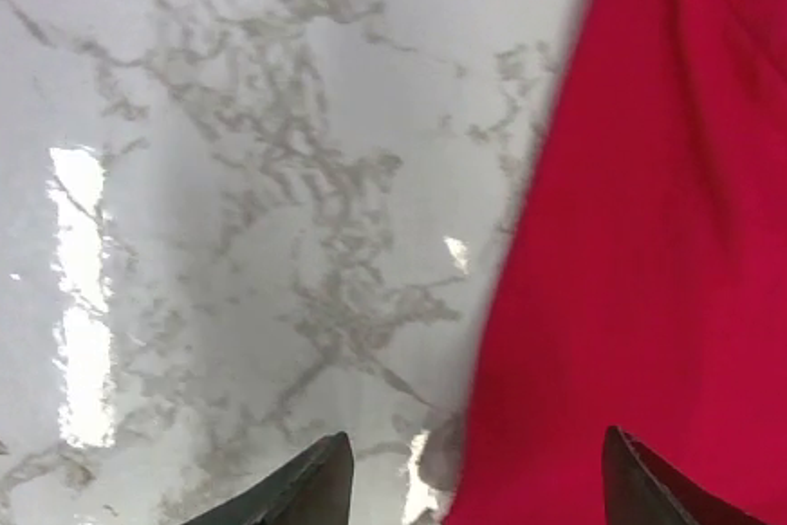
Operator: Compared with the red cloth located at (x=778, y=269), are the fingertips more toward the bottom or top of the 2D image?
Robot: Bottom
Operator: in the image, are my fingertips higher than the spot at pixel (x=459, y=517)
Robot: Yes
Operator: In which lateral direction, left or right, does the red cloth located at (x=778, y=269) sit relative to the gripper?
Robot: Right
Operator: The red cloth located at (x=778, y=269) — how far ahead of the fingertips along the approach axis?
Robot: Roughly 4.5 centimetres
